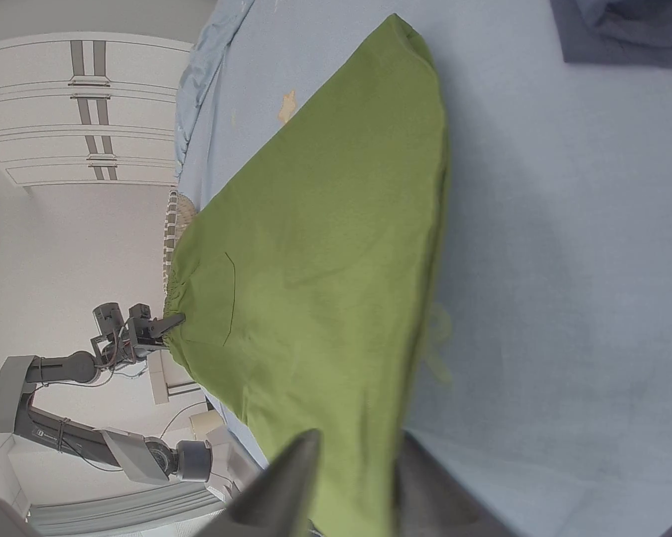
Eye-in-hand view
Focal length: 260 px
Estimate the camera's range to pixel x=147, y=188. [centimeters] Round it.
About 216 cm from the camera.
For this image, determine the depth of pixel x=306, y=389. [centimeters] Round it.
Its depth is about 17 cm.
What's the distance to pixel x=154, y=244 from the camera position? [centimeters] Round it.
The camera is 220 cm from pixel x=154, y=244.
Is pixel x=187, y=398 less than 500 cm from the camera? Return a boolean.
True
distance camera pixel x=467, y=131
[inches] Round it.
Close to 4 in.
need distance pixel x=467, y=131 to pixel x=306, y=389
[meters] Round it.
About 0.18 m apart.
